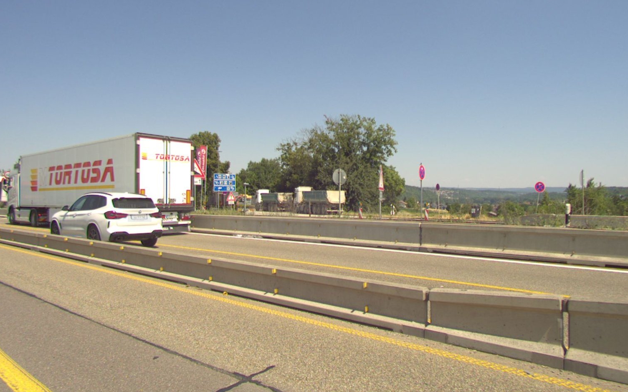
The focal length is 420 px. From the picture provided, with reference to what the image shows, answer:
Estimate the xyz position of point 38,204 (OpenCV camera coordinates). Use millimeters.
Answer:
(-14898, 429, 22671)

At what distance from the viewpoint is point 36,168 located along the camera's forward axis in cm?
2294

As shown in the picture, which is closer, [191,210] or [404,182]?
[191,210]

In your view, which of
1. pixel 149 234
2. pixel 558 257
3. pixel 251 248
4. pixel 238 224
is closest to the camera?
pixel 558 257

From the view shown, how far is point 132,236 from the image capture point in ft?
35.5

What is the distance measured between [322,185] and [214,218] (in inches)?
1512

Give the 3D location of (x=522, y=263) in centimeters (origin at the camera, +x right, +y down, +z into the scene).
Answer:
(517, 163, 1032)

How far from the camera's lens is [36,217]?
75.5ft

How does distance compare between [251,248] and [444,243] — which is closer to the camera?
[444,243]

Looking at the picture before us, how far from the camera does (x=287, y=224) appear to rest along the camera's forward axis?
15.2m

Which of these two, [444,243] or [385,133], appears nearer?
[444,243]

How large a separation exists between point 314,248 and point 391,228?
275 centimetres

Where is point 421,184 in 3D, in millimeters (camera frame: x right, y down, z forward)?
(4335, -477, 16788)

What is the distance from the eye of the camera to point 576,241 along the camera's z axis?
31.4 feet

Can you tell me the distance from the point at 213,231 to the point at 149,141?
465 cm

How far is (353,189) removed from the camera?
57.5 meters

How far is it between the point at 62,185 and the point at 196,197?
27.6 feet

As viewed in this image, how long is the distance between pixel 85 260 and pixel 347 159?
56440 mm

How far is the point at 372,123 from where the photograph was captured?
64.2 metres

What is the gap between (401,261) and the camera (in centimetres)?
1081

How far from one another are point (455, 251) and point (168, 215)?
790 cm

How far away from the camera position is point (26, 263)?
10.1m

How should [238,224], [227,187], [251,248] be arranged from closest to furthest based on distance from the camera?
[251,248], [238,224], [227,187]
